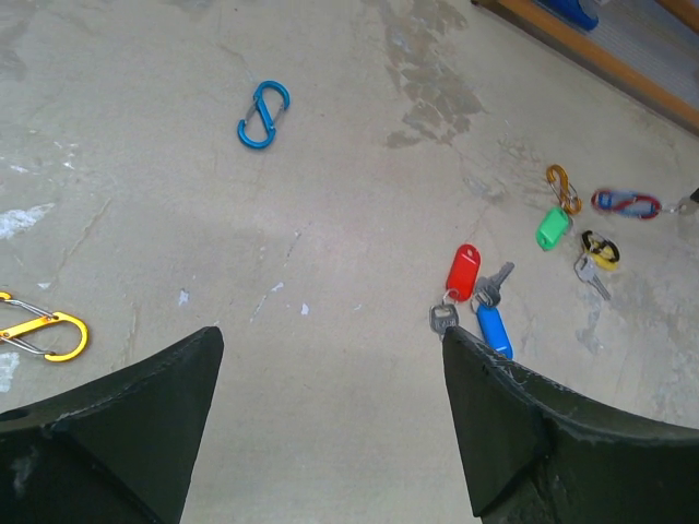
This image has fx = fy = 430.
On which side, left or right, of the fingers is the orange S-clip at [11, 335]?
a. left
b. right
a
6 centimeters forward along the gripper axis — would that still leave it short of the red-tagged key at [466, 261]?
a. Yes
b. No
a
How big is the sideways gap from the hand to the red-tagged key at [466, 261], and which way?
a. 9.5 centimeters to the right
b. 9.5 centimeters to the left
a
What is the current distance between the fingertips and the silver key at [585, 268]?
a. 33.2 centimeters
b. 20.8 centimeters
a
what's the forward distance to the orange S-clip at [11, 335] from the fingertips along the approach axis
2.5 centimeters
